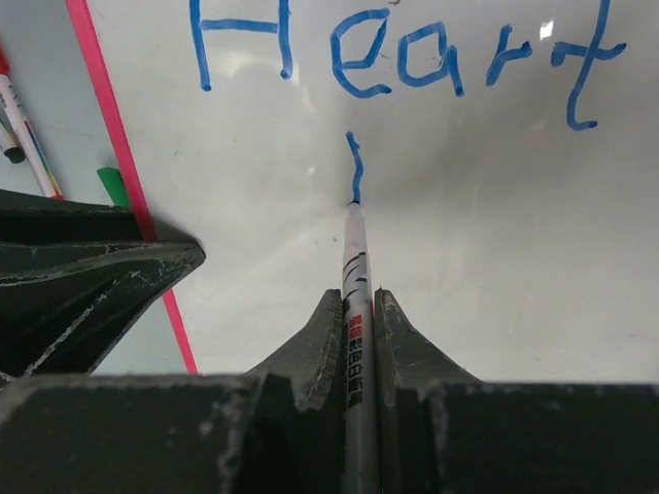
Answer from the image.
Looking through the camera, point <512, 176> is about 17.2 cm away.
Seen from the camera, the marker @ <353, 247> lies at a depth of 15.5 cm.
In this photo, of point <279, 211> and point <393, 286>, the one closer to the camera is point <279, 211>.
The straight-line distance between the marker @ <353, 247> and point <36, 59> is 31.2 cm.
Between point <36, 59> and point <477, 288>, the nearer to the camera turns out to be point <477, 288>.
